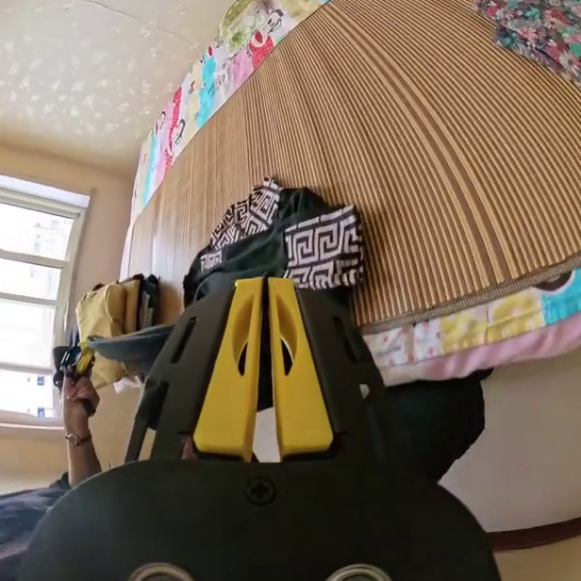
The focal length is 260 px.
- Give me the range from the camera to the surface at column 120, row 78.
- Its depth is about 116.0 cm.
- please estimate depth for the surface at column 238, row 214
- Roughly 59.3 cm.
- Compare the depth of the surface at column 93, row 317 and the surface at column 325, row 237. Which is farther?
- The surface at column 93, row 317 is farther.
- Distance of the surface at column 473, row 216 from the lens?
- That's 28.7 cm.
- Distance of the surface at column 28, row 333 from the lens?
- It's about 146.5 cm away.
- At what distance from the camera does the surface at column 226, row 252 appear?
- 60.0 cm from the camera.
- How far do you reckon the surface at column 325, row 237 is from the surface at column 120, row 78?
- Somewhere around 188.5 cm.
